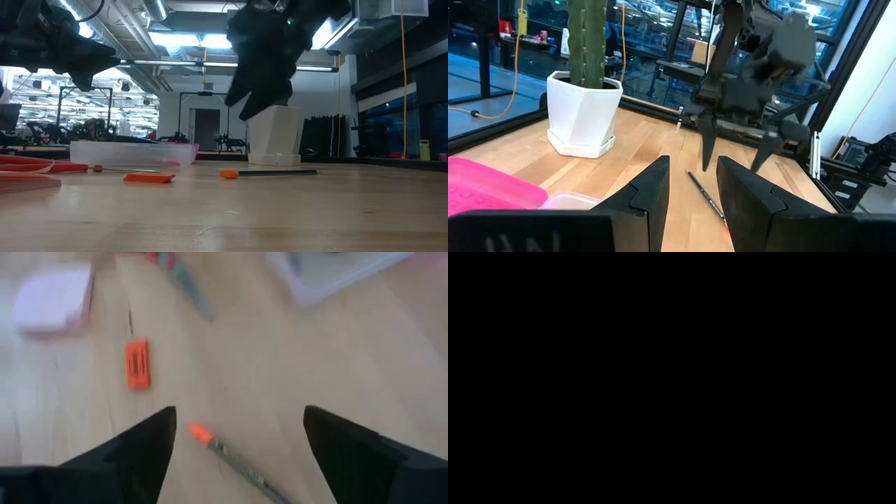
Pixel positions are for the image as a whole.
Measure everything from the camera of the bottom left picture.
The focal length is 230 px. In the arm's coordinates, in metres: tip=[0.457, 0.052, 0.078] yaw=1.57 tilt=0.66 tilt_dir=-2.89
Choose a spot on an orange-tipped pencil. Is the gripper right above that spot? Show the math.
Orange-tipped pencil: pixel (227, 452)
Going straight down, the gripper lands at: (255, 428)
Gap right in the picture ≈ -0.025 m
Gap up in the picture ≈ -0.020 m
Picture right, in the arm's axes = (cos(yaw), sin(yaw)) = (cos(1.57), sin(1.57)) = (0.001, 1.000)
Picture up, in the arm's axes = (-sin(yaw), cos(yaw)) = (-1.000, 0.001)
Move = gap right × picture right + gap up × picture up = -0.025 × (0.001, 1.000) + (-0.020) × (-1.000, 0.001) = (0.020, -0.025) m
New position = tip + move = (0.457, 0.052) + (0.020, -0.025) = (0.477, 0.027) m
Length of the move = √(0.020² + (-0.025)²) = 0.032 m
Lined up (within 0.02 m)? 0.032 ≥ 0.02, so no
